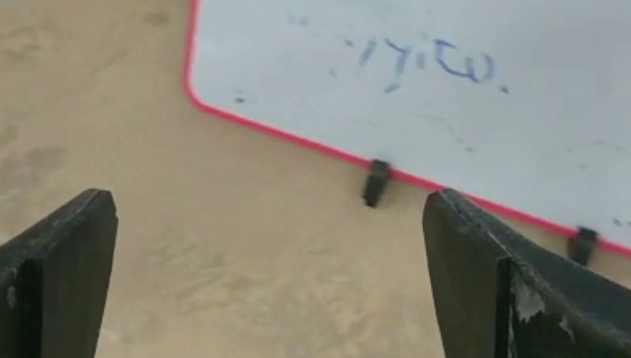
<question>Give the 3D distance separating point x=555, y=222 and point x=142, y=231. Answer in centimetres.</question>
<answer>31.0cm</answer>
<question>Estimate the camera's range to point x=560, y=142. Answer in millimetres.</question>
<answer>486mm</answer>
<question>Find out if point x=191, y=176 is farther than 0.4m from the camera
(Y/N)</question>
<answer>Y</answer>
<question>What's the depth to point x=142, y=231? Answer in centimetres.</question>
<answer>55.8cm</answer>
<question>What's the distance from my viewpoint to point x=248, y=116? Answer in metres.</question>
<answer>0.566m</answer>
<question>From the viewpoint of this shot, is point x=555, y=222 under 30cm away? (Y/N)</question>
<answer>N</answer>
